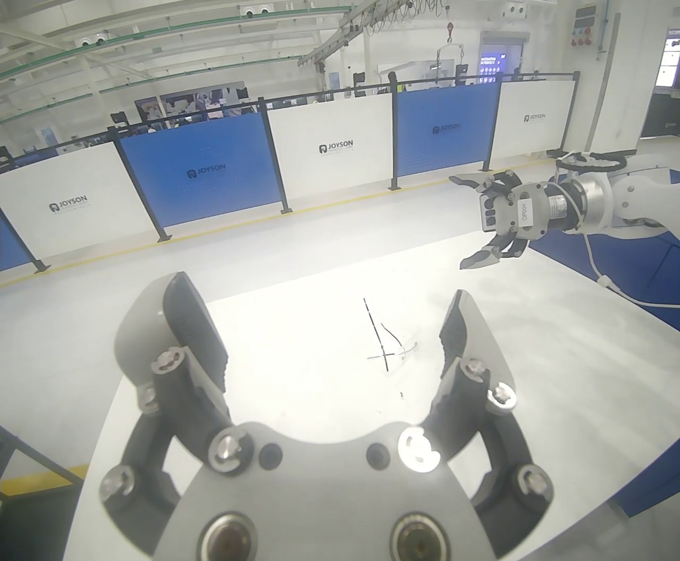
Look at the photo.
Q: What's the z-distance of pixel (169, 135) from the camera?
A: Looks like 243 cm.
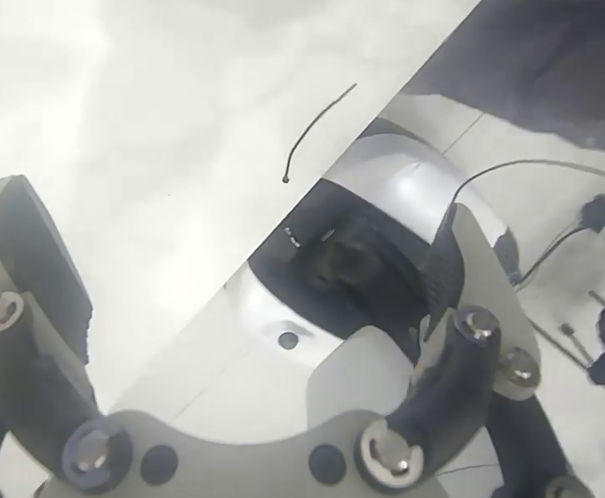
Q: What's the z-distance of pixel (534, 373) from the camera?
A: Looks like 9 cm.
